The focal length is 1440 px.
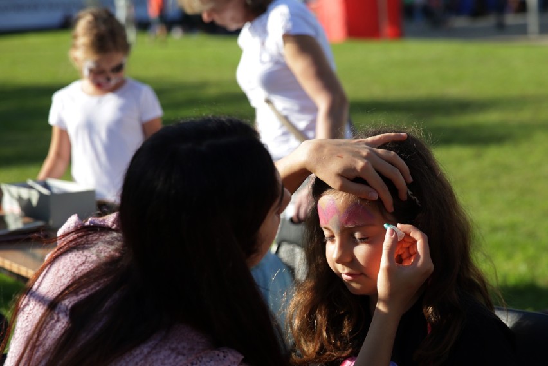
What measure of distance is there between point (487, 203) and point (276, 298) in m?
7.18

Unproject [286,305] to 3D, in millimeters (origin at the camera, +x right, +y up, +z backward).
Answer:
(38, -372, -4391)

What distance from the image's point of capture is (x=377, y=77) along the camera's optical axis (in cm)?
2697

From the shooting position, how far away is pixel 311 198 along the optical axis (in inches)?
159

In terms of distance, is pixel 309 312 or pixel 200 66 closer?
pixel 309 312

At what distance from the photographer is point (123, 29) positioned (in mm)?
7738

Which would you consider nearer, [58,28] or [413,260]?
[413,260]

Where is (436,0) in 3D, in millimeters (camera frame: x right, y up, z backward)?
(6204, 6941, -54899)

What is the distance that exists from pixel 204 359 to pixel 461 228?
1.32 meters

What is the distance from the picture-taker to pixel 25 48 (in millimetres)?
40707

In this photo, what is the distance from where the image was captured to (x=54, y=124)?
7.62 meters

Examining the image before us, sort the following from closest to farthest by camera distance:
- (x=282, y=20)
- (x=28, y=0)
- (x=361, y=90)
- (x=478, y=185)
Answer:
(x=282, y=20) → (x=478, y=185) → (x=361, y=90) → (x=28, y=0)

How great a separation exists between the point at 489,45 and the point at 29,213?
31.8 meters

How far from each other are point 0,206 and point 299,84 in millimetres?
1699

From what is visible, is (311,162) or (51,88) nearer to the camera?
(311,162)

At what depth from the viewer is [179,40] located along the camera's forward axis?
4599 cm

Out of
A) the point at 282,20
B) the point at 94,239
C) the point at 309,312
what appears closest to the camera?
the point at 94,239

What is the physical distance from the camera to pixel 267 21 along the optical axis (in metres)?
5.92

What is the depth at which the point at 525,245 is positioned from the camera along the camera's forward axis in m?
9.51

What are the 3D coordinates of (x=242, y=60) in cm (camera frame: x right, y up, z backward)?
(-14, 54, -633)

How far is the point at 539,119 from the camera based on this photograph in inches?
710

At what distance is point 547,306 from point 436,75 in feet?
63.9

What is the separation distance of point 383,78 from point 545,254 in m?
17.8
